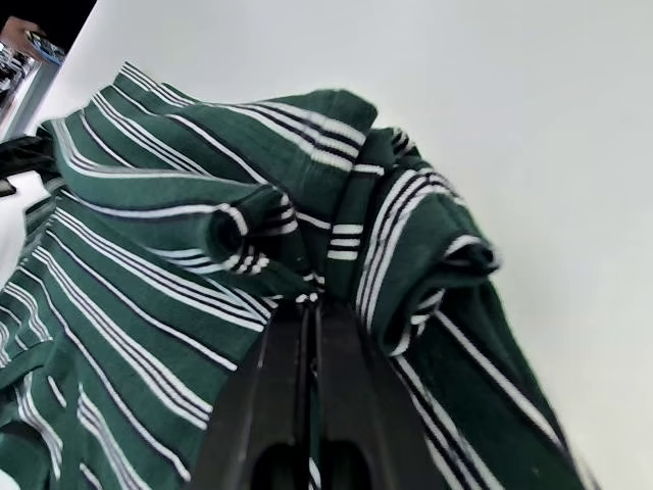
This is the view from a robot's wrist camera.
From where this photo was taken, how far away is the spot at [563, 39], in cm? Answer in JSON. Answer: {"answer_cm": 12}
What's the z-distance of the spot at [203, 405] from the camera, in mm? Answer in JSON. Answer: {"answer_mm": 115}
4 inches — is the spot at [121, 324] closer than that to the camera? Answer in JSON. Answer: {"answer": false}
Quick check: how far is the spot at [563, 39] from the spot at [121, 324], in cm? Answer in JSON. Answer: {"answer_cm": 23}
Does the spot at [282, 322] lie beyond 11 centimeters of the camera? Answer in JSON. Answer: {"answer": false}
